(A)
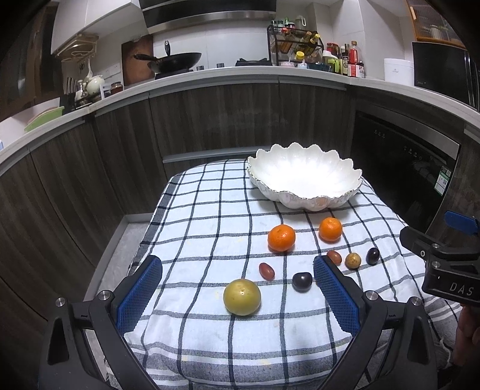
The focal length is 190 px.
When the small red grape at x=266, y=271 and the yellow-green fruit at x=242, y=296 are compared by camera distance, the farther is the small red grape.
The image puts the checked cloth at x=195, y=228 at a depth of thirty-five centimetres.
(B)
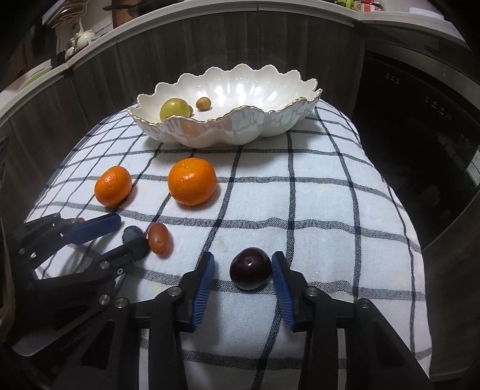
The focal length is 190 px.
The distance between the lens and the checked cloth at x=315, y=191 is sixteen centimetres.
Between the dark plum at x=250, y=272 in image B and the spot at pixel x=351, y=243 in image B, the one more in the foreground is the dark plum at x=250, y=272 in image B.
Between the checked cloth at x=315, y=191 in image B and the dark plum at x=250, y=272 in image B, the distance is ten centimetres.
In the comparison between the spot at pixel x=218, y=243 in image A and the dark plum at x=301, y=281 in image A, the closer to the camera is the dark plum at x=301, y=281 in image A.
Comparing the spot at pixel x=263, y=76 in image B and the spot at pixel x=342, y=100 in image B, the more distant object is the spot at pixel x=342, y=100 in image B.
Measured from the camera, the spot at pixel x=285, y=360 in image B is eight centimetres away.
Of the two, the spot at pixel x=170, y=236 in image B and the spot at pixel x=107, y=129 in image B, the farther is the spot at pixel x=107, y=129 in image B.
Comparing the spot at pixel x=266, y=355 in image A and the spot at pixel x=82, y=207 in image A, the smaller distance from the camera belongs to the spot at pixel x=266, y=355 in image A.
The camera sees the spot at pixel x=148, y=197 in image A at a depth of ninety-nine centimetres.
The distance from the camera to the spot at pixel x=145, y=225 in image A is one hundred seven centimetres.
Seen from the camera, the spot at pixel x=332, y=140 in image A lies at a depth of eighty-three centimetres.
